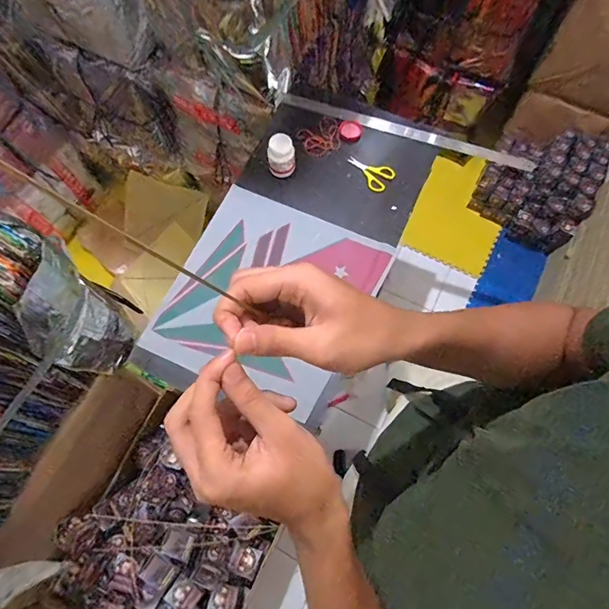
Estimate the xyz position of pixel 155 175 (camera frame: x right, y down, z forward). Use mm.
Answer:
(-551, -478, 1513)

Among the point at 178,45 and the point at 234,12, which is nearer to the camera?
the point at 234,12

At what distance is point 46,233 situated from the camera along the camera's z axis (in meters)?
1.567

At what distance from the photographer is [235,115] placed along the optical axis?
1.114 m

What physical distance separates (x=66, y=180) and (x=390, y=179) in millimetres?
1284

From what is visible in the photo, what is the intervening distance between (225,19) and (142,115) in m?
0.524

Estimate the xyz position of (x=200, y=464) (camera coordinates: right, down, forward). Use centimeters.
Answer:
(-6.3, 9.7, 24.6)

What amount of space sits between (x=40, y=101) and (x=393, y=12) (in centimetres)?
123.3

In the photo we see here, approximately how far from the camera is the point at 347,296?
270 millimetres

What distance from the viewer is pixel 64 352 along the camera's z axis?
0.702m

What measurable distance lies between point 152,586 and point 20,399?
1.866ft

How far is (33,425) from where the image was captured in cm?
70.9

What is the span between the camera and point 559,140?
150.6 cm

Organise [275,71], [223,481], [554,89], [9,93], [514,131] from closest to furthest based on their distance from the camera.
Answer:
[223,481]
[275,71]
[9,93]
[554,89]
[514,131]

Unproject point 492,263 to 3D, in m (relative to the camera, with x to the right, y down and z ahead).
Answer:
(0.763, -0.164, 1.649)

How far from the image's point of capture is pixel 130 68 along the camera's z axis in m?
1.121

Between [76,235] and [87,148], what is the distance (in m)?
0.344

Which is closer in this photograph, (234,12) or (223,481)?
(223,481)

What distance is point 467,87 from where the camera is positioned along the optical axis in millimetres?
1488

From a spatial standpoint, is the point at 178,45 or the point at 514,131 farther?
the point at 514,131

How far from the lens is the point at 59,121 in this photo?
1481mm

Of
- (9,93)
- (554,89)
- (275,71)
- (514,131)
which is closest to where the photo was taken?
(275,71)

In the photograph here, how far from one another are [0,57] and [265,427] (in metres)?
1.557
